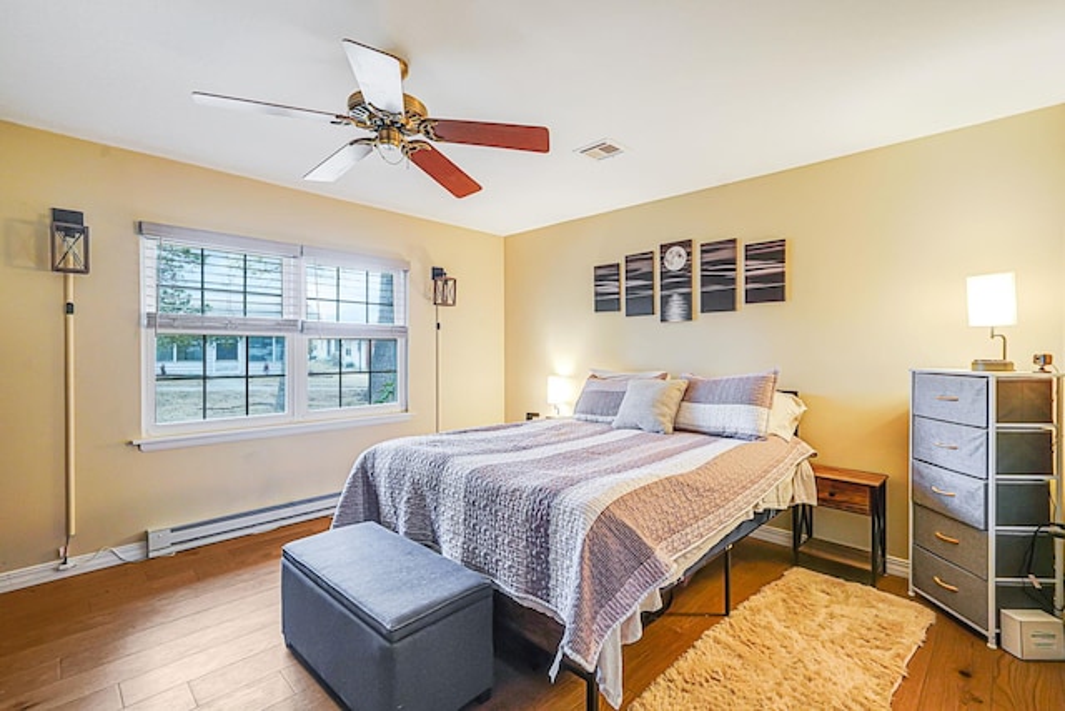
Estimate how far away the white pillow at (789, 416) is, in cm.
300.3
